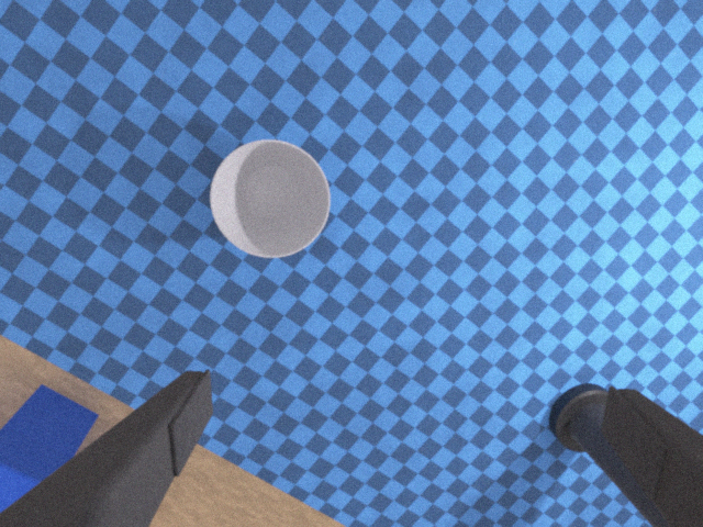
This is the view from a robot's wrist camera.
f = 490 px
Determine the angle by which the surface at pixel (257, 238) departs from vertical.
27°
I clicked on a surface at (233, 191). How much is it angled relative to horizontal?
52°
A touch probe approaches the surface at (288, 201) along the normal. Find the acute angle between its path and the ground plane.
90°
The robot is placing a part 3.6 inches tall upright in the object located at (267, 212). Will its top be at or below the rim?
no
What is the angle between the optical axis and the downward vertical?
18°
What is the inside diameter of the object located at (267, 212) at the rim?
4.1 inches
